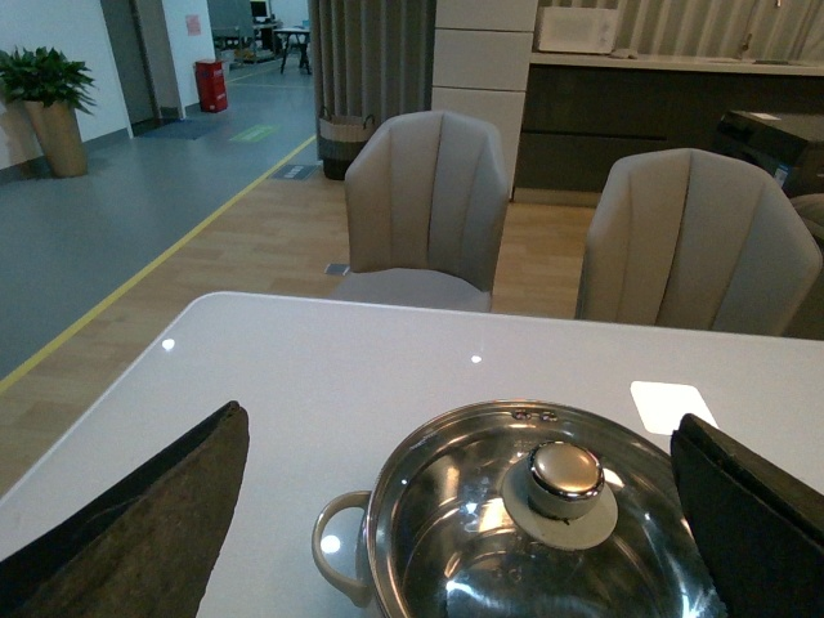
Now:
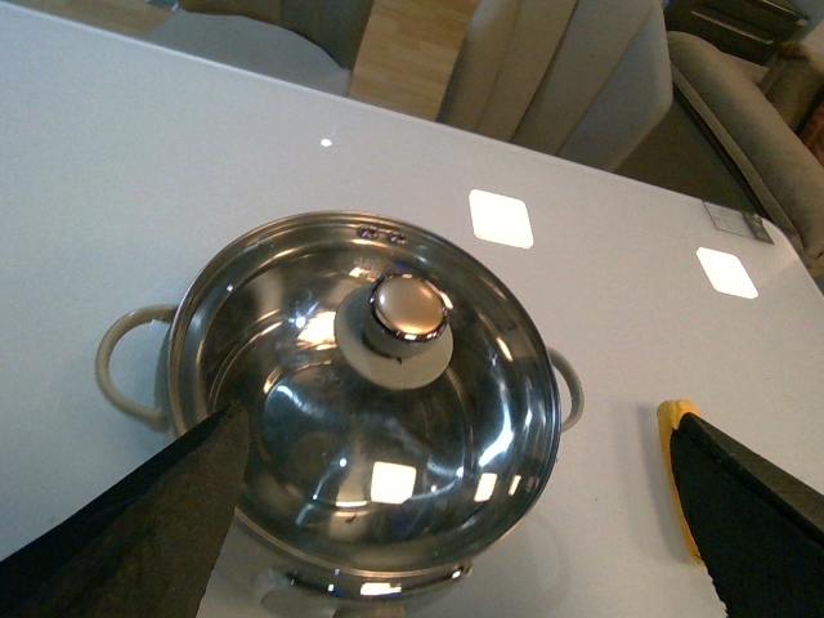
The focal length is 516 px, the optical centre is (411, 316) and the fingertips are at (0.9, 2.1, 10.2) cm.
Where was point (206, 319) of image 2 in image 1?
[393, 504]
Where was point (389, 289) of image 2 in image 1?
[545, 454]
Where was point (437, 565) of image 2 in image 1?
out of view
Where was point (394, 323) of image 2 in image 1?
[555, 484]
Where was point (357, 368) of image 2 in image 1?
[527, 531]
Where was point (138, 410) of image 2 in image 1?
[344, 580]
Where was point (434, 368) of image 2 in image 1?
[602, 529]
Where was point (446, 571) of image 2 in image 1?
out of view
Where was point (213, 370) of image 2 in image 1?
[402, 548]
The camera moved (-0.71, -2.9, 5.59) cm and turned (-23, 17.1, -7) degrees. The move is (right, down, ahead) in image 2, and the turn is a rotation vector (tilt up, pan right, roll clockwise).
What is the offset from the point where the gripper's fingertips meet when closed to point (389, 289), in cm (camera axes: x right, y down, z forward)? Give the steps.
Match in image 1: (545, 454)
Lens distortion: small
With the camera's turn undone = (545, 454) rotated by (23, -17.1, 7) degrees = (381, 247)
Shift in y = 247 - 289 = -42 px
Pixels from centre = 247 - 316 = -69 px
Depth = (focal length * move down - pixels from centre * move ahead) / shift = (516 * (-2.9) - (-69) * 5.59) / (-42) = (-1496.4 - (-385.71)) / (-42) = -1110.69 / (-42) = 26.4 cm
Right of the camera = (x - centre x) * depth / focal length = (389 - 411) * 26.4 / 516 = -1.1 cm
Down from the camera = (y - centre y) * depth / focal length = (289 - 316) * 26.4 / 516 = -1.4 cm
From the fingertips = (right, down, depth) - fingertips = (-1.1, -1.4, 26.4) - (0.9, 2.1, 10.2) = (-2.0, -3.5, 16.2) cm
Between the fingers? no
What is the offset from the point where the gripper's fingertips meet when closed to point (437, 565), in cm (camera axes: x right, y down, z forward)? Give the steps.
Match in image 1: out of view, so can't triangulate
Estimated depth ~ 26.4 cm
Right of the camera ~ 1.3 cm
Down from the camera ~ 12.9 cm
From the fingertips = (right, down, depth) - fingertips = (1.3, 12.9, 26.4) - (0.9, 2.1, 10.2) = (0.4, 10.8, 16.2) cm
Between the fingers? no
